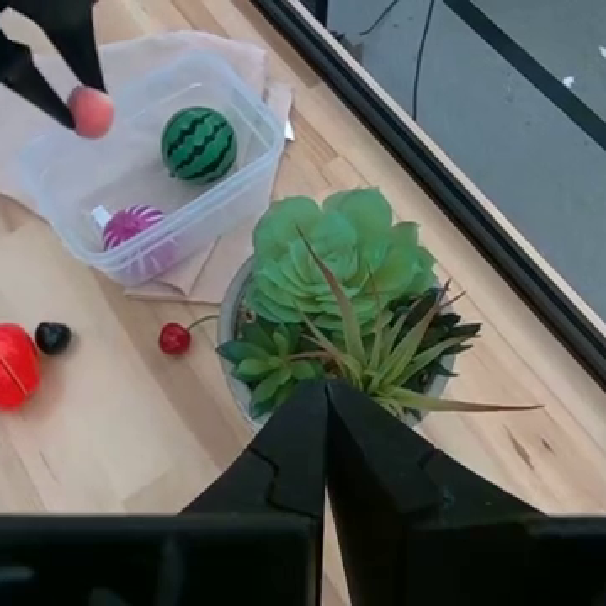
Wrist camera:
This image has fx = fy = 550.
Q: Which way should the green striped ball at pixel (201, 135) be pushed to move it toward the middle of the photo, right or left?
A: right
Q: Assuming grippers parked at each side edge of the image and the closer one picks things up, will the right gripper pick up the small red ball at pixel (174, 339)?
A: no
Q: If the screen darkens row by row starting at the top, which of the small red ball at pixel (174, 339) or the green striped ball at pixel (201, 135) goes dark first?
A: the green striped ball
Q: Would the small red ball at pixel (174, 339) sit on the right once the photo is rotated through 180 degrees?
A: yes
